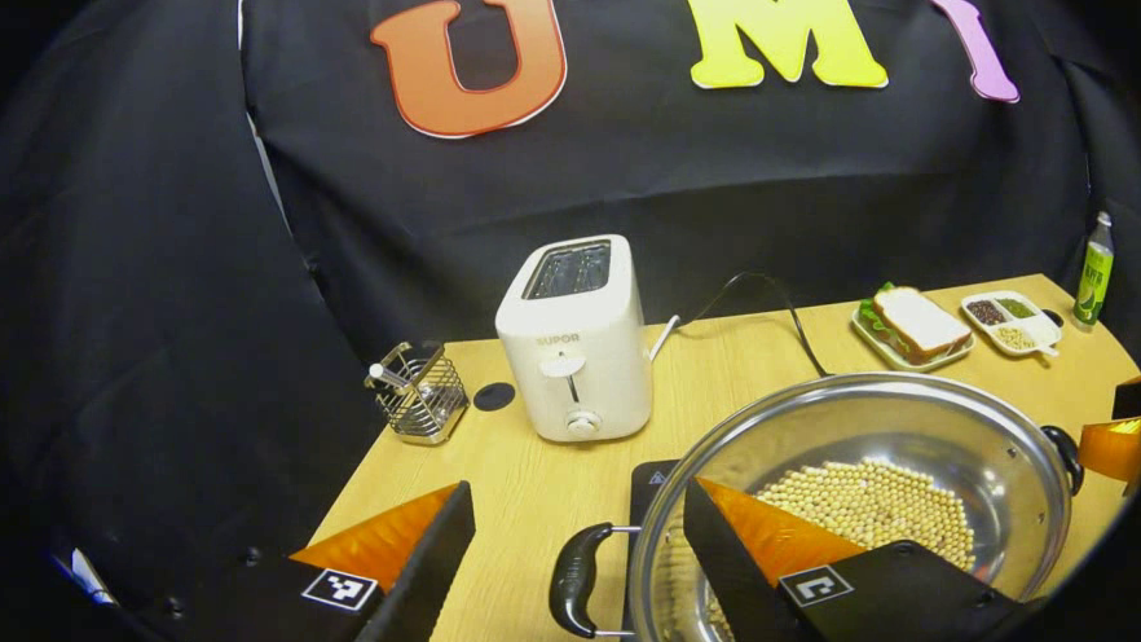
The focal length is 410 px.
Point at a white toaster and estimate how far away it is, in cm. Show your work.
Position in the image: (568, 312)
Opposite edges: (507, 354), (642, 329)
Span in pixels = sqrt((642 - 507)**2 + (354 - 329)**2) = 137 px
True span ~ 11.1 cm
Distance = focal length * true span / span in pixels = 410 * 11.1 / 137 = 33.2 cm
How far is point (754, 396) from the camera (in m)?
0.401
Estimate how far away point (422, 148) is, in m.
0.526
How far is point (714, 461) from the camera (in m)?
0.213
